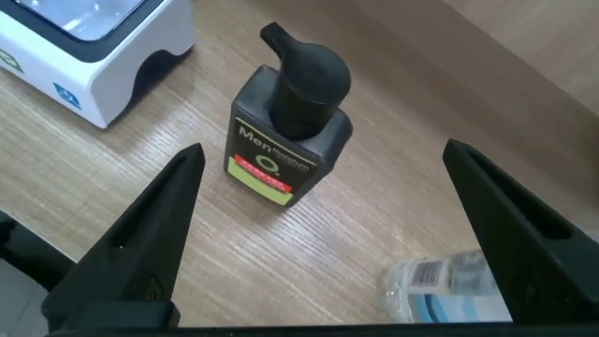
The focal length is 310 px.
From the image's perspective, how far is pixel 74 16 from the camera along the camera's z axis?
201 millimetres

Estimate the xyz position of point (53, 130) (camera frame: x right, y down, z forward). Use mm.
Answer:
(-182, -25, 228)

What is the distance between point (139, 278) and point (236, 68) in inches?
9.43

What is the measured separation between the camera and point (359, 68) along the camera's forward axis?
31.4cm

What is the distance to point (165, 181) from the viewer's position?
9.8 centimetres

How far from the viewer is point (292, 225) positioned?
24.9 cm

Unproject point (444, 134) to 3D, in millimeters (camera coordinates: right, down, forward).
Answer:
(150, -31, 314)

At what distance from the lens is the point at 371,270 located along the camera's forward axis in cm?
25.2

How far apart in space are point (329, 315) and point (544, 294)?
0.611 ft

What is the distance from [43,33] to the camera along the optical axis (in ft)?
0.627

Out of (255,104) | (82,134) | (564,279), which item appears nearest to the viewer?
(564,279)

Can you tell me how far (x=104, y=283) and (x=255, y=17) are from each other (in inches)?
11.55

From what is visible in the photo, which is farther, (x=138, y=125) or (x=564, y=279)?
(x=138, y=125)

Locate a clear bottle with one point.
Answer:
(449,285)

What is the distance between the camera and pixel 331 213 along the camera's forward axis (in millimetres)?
260

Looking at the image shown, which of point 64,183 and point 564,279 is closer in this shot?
point 564,279

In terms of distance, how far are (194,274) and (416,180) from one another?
0.208m

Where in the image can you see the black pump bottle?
(285,131)

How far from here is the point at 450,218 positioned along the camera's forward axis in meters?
0.284

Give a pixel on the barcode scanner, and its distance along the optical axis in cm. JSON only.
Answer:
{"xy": [83, 47], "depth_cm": 19.5}
